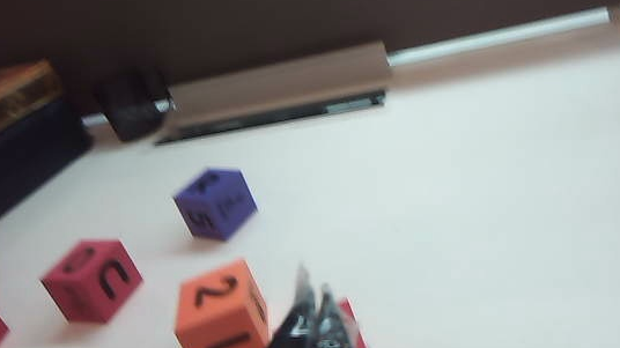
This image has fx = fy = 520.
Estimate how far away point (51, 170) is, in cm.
80.6
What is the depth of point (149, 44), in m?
0.852
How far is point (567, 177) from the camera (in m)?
0.463
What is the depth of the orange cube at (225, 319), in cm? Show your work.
Real span ≈ 6.8 cm
Edge pixels: (178, 339), (265, 304)
Apparent span = sqrt((265 - 178)^2 + (339 - 304)^2) = 94 px
Depth = focal length * real span / apparent span = 520 * 6.8 / 94 = 37.6 cm
